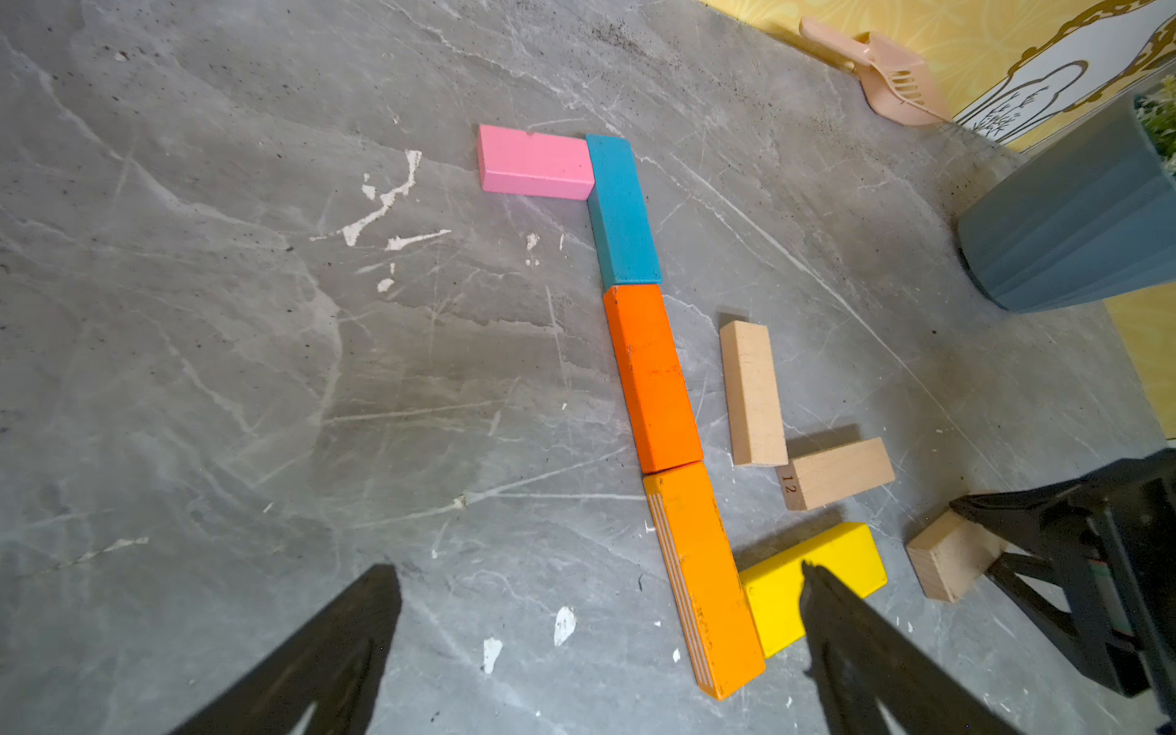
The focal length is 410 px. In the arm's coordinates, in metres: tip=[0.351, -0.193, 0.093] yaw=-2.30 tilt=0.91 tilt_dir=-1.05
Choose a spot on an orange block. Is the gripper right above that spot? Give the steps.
Orange block: at (696, 549)
Where the gripper would land: (514, 563)
Error right in the image ≈ 0.078 m
Error up in the image ≈ 0.004 m
Image right, in the arm's axes = (cos(yaw), sin(yaw)) = (cos(-2.30), sin(-2.30)) = (-0.666, -0.746)
Image up, in the arm's axes = (-sin(yaw), cos(yaw)) = (0.746, -0.666)
Move = error right · image right + error up · image up = 0.078 · (-0.666, -0.746) + 0.004 · (0.746, -0.666) = (-0.049, -0.061) m
New position = tip + move = (0.351, -0.193) + (-0.049, -0.061) = (0.302, -0.254) m
Length of the move = √((-0.049)² + (-0.061)²) = 0.078 m
Lined up (within 0.02 m)? 0.078 ≥ 0.02, so no
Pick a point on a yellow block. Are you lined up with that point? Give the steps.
Yellow block: at (843, 549)
Where the gripper would land: (514, 563)
Error right in the image ≈ 0.168 m
Error up in the image ≈ 0.003 m
Image right, in the arm's axes = (cos(yaw), sin(yaw)) = (cos(-2.30), sin(-2.30)) = (-0.666, -0.746)
Image up, in the arm's axes = (-sin(yaw), cos(yaw)) = (0.746, -0.666)
Move = error right · image right + error up · image up = 0.168 · (-0.666, -0.746) + 0.003 · (0.746, -0.666) = (-0.110, -0.127) m
New position = tip + move = (0.351, -0.193) + (-0.110, -0.127) = (0.241, -0.320) m
Length of the move = √((-0.110)² + (-0.127)²) = 0.168 m
Lined up (within 0.02 m)? 0.168 ≥ 0.02, so no
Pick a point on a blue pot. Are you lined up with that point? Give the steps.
Blue pot: at (1067, 238)
Where the gripper would land: (514, 563)
Error right in the image ≈ 0.392 m
Error up in the image ≈ 0.204 m
Image right, in the arm's axes = (cos(yaw), sin(yaw)) = (cos(-2.30), sin(-2.30)) = (-0.666, -0.746)
Image up, in the arm's axes = (-sin(yaw), cos(yaw)) = (0.746, -0.666)
Move = error right · image right + error up · image up = 0.392 · (-0.666, -0.746) + 0.204 · (0.746, -0.666) = (-0.109, -0.428) m
New position = tip + move = (0.351, -0.193) + (-0.109, -0.428) = (0.242, -0.621) m
Length of the move = √((-0.109)² + (-0.428)²) = 0.442 m
Lined up (within 0.02 m)? 0.442 ≥ 0.02, so no
